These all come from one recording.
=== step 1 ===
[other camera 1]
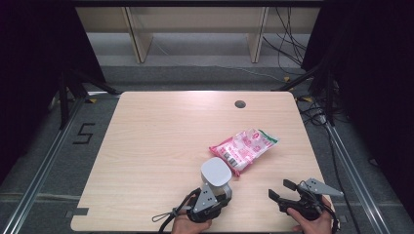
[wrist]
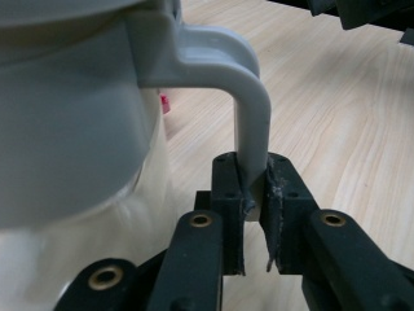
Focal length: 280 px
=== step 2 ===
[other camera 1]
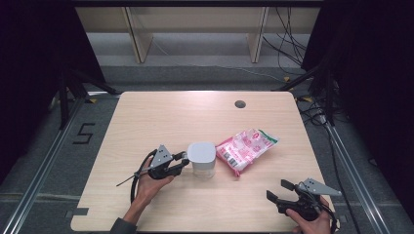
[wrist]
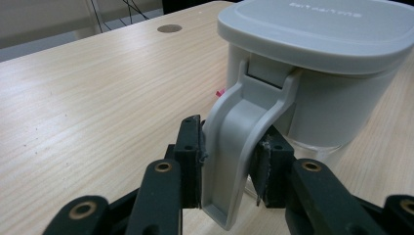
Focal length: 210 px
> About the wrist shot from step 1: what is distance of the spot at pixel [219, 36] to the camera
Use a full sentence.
From the lens, the spot at pixel [219, 36] is about 6.8 centimeters away.
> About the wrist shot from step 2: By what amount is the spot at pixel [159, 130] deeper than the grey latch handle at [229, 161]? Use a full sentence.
The camera's distance to the spot at pixel [159, 130] is greater than its distance to the grey latch handle at [229, 161] by 12.0 centimeters.
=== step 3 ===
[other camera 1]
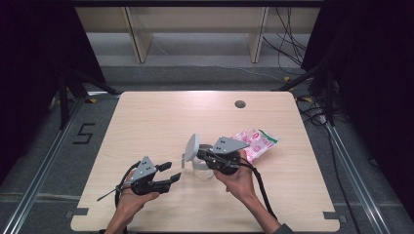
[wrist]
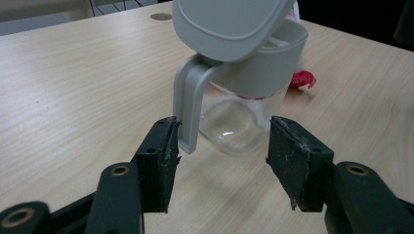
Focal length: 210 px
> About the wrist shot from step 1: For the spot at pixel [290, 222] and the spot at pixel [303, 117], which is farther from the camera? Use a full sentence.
Of the spot at pixel [290, 222] and the spot at pixel [303, 117], the one farther from the camera is the spot at pixel [303, 117].
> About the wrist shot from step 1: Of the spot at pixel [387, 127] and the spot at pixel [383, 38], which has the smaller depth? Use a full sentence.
Between the spot at pixel [387, 127] and the spot at pixel [383, 38], the one closer to the camera is the spot at pixel [387, 127].
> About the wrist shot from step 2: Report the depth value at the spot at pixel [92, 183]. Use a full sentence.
The distance from the camera to the spot at pixel [92, 183] is 15.8 centimeters.
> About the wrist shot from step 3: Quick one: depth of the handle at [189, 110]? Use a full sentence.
The distance from the camera to the handle at [189, 110] is 14.4 centimeters.
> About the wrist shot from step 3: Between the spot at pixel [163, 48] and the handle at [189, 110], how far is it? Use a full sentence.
Measured point to point, the handle at [189, 110] and the spot at pixel [163, 48] are 24.6 centimeters apart.
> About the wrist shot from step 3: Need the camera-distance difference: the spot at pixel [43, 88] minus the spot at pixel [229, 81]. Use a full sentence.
Along the depth axis, the spot at pixel [43, 88] lies beyond the spot at pixel [229, 81] by 10.5 centimeters.
